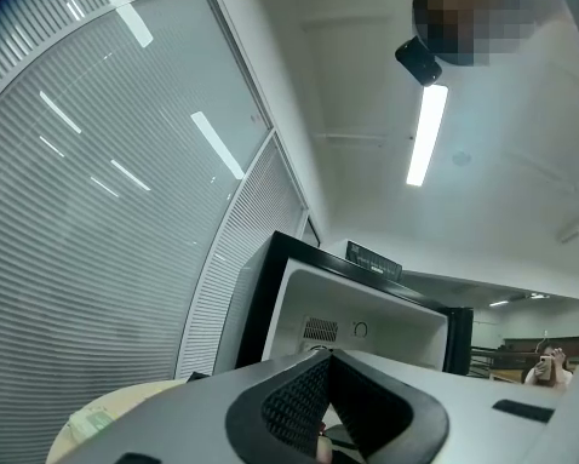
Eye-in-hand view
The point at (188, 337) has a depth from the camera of 82.6 cm.
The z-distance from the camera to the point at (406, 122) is 178.9 cm.
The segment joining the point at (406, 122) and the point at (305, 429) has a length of 261.7 cm.
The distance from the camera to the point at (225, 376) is 6.9 cm.
